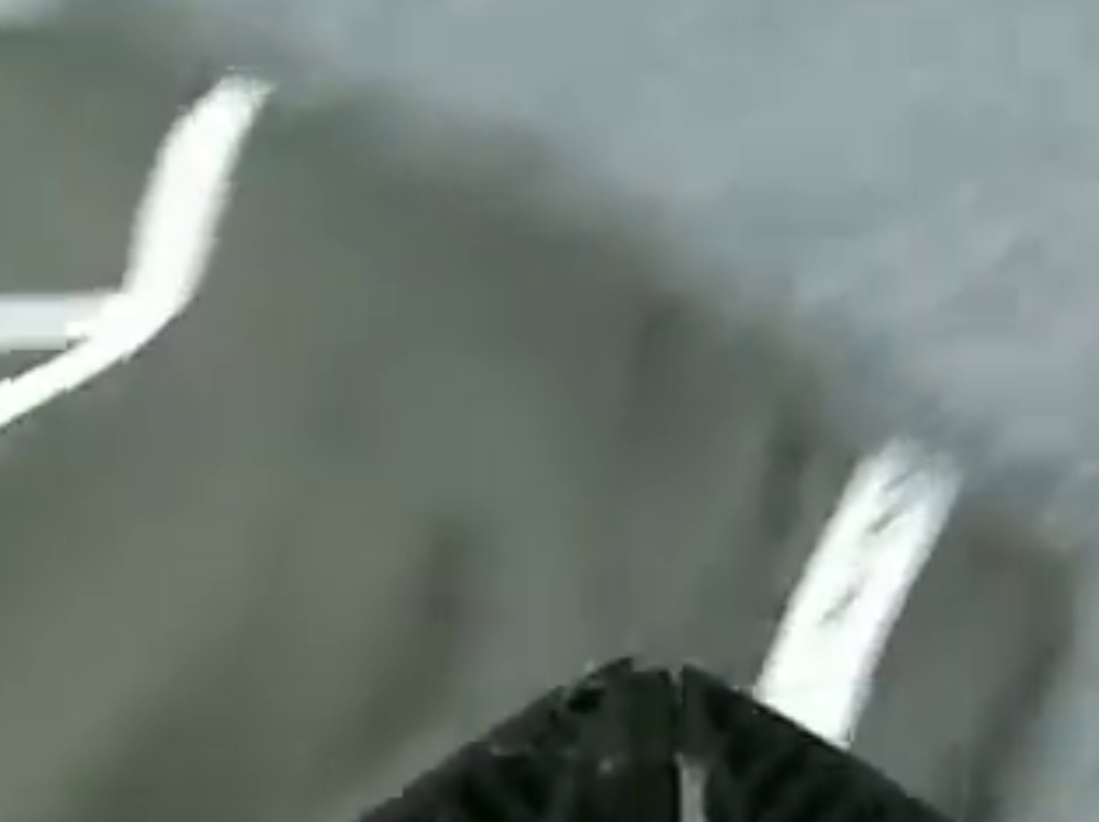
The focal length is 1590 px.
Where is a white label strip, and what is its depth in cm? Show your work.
Position in the image: (848, 596)
Edges: (807, 564), (903, 606)
Size in pixels = √((903 − 807)² + (606 − 564)²) = 105 px
Physical size ≈ 1.3 cm
Depth = focal length × physical size ÷ size in pixels = 1590 × 1.3 ÷ 105 = 19.7 cm
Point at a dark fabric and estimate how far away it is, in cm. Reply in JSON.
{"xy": [204, 589], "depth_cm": 19.0}
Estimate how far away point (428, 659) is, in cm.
19.5
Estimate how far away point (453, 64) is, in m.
0.18
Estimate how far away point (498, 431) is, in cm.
18.9
